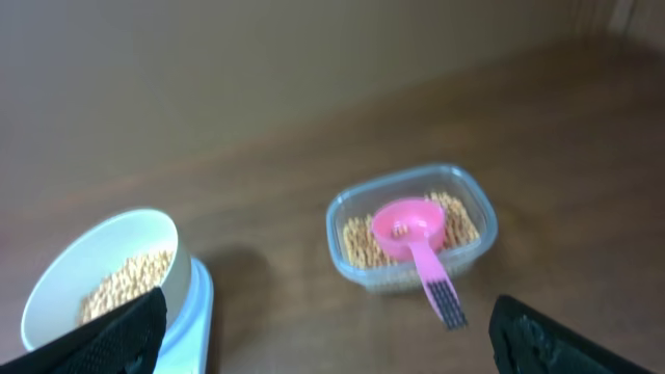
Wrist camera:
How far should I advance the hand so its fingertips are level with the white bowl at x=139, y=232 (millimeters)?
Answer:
around 284 mm
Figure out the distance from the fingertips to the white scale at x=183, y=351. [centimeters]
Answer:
around 32.8 cm
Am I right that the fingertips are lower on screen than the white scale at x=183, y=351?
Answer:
no
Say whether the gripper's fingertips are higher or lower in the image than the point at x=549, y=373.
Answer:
higher
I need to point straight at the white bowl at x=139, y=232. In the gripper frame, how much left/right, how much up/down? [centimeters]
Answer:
left 23.9 cm and down 15.5 cm
